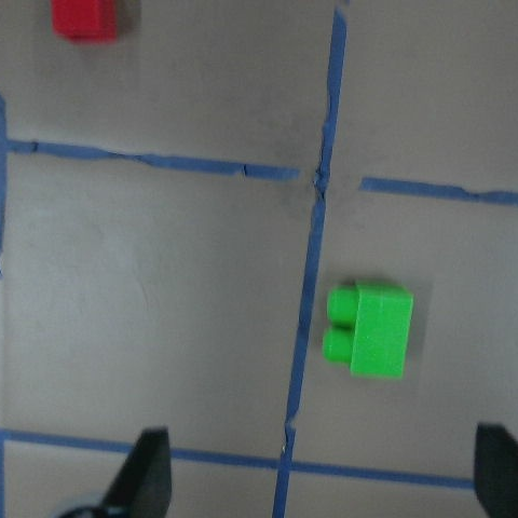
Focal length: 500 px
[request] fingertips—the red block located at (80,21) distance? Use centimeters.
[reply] 30.3 centimeters in a straight line.
